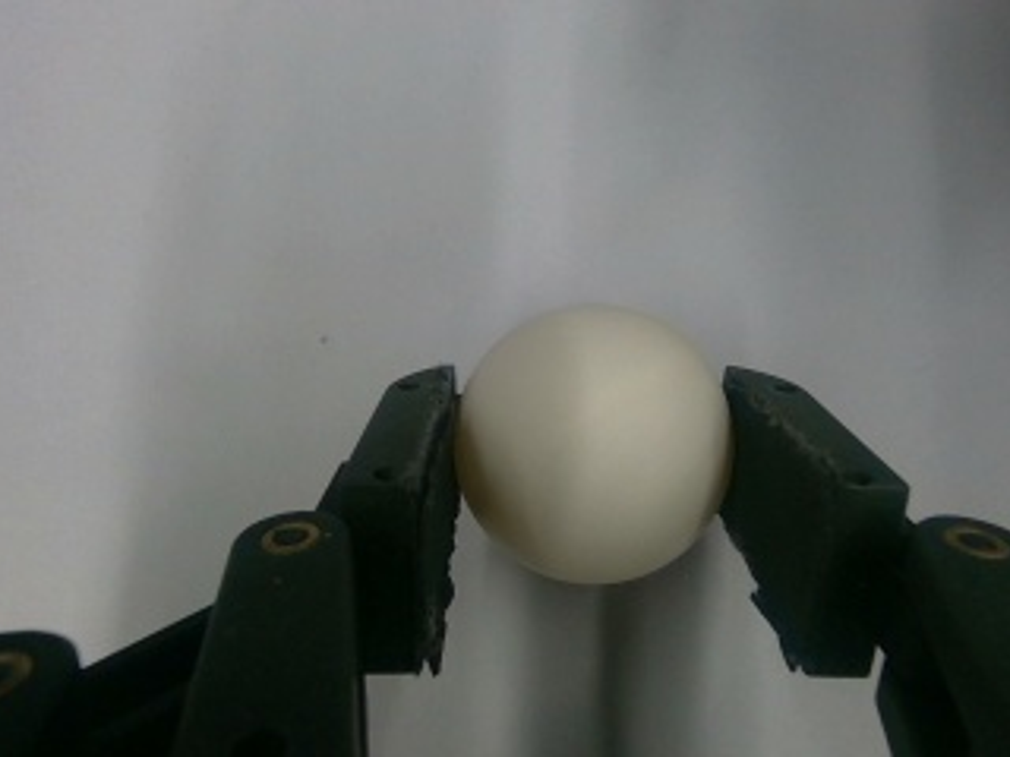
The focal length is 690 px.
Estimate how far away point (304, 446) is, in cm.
13.7
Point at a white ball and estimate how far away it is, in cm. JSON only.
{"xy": [591, 433], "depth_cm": 7.4}
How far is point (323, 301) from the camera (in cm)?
14.3
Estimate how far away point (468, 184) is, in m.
0.144
